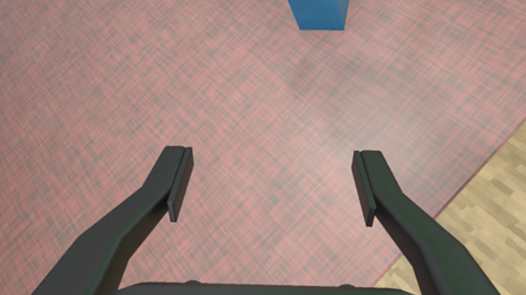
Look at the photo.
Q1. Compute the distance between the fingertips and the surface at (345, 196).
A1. 226 millimetres

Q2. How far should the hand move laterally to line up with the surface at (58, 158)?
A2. left 279 millimetres

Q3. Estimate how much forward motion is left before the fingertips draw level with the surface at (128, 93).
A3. 312 millimetres

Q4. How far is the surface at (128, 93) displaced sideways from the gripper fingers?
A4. left 190 millimetres

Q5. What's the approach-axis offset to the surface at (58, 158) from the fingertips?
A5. 264 millimetres

